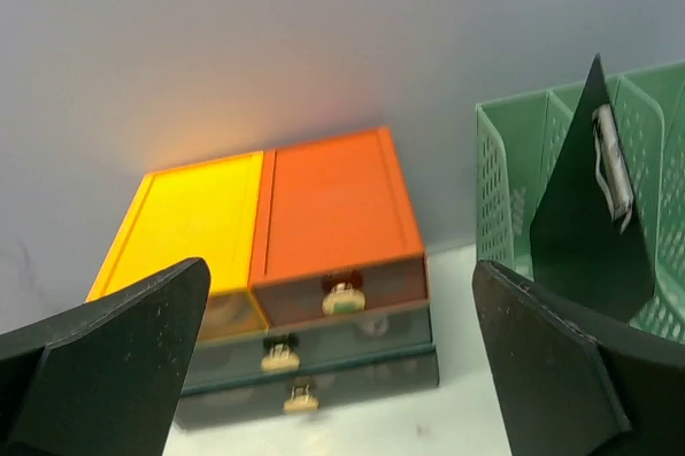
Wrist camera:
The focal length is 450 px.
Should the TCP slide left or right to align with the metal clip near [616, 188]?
right
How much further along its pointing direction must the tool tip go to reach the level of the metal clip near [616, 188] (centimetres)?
13.7 cm
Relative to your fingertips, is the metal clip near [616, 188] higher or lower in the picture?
higher
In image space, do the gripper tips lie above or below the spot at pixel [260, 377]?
above
